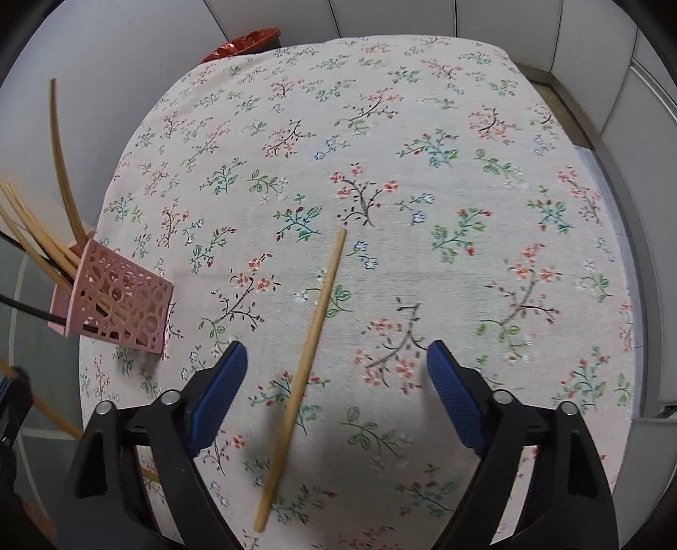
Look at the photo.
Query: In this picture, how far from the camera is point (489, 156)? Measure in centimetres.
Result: 17.1 centimetres or so.
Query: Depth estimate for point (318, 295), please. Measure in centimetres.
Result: 16.9 centimetres from the camera.
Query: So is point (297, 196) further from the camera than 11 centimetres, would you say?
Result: yes
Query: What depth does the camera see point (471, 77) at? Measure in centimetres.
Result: I'd estimate 20.5 centimetres.
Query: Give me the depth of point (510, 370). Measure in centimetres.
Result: Roughly 12.2 centimetres from the viewpoint.
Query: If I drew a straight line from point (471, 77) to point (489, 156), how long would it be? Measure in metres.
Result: That's roughly 0.140 metres.
